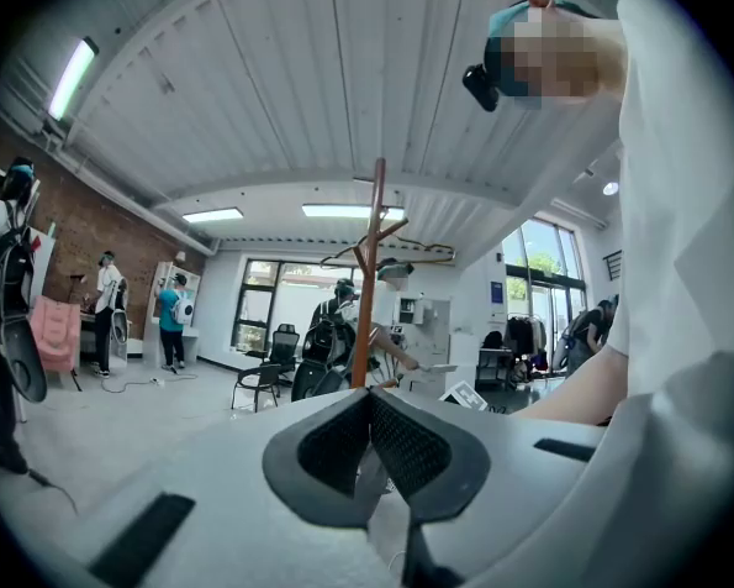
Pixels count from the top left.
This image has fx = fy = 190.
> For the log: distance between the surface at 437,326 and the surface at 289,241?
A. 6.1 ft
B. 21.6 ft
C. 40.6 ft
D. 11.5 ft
D
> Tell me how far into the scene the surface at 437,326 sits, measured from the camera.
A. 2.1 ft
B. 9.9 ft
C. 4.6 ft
B
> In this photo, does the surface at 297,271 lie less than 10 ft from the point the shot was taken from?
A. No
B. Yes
A
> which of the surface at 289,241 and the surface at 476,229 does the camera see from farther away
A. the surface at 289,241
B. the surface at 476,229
A
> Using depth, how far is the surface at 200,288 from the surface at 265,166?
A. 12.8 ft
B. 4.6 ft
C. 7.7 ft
A
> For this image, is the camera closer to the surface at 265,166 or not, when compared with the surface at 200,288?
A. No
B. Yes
B
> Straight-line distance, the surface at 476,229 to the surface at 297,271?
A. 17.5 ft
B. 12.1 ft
B
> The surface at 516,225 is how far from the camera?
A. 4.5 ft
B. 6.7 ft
B
